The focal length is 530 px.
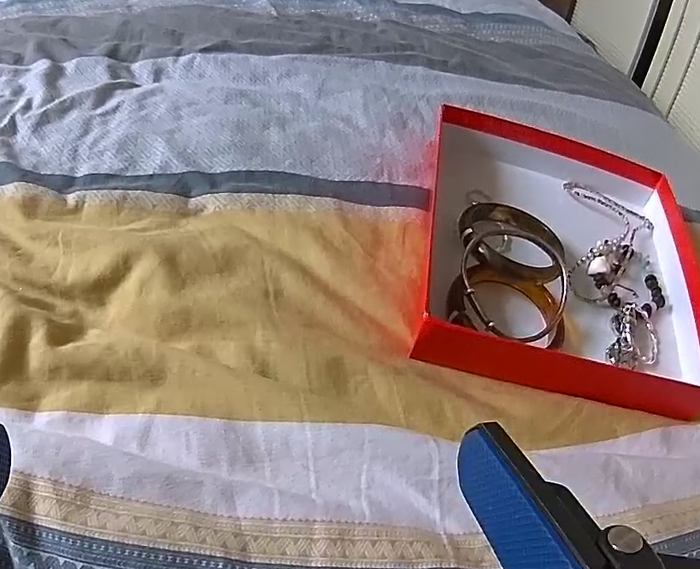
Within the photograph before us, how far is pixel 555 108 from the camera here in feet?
1.617

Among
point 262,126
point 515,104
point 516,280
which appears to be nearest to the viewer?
point 516,280

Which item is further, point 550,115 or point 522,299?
point 550,115

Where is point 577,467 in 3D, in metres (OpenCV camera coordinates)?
(0.120, 0.091, 0.241)

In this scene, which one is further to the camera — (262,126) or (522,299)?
(262,126)

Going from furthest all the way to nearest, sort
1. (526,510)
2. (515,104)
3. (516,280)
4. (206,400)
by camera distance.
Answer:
1. (515,104)
2. (516,280)
3. (206,400)
4. (526,510)

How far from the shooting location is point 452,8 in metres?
0.706

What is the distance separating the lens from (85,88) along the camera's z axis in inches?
15.78

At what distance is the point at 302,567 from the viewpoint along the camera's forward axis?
0.185 meters

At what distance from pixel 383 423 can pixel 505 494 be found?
0.511ft

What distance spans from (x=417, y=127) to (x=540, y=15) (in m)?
0.536

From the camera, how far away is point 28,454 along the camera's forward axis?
183mm

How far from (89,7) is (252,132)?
373 mm

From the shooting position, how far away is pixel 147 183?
1.089 feet

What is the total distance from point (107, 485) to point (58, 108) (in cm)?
33.2

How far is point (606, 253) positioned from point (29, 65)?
539 millimetres

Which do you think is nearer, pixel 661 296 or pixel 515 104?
pixel 661 296

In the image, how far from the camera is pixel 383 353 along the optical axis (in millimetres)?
280

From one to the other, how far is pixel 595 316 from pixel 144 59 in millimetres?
444

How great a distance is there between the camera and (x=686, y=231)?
34.1 centimetres

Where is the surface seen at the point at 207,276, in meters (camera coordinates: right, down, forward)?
(-0.078, -0.004, 0.281)

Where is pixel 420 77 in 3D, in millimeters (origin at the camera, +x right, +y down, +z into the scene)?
(75, -197, 482)

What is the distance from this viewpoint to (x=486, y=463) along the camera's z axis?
0.104 metres
